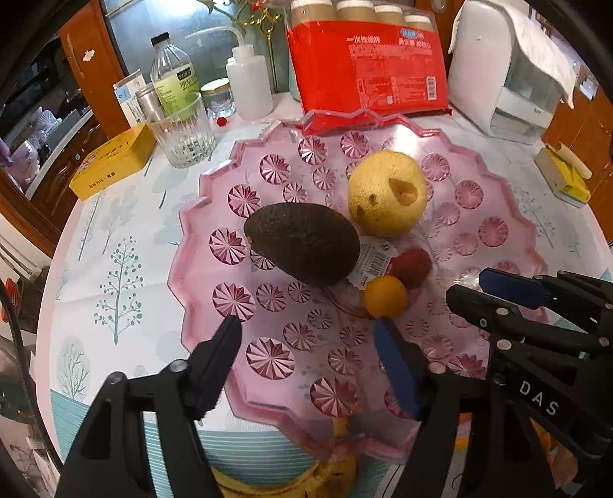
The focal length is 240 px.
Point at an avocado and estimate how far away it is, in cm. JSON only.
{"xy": [309, 241], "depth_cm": 14.7}
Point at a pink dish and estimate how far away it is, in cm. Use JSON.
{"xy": [307, 367], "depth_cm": 12.8}
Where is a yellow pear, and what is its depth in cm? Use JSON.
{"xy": [388, 192], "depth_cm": 15.9}
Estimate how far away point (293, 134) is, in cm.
19.9
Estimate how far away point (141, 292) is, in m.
0.195
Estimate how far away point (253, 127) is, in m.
0.314
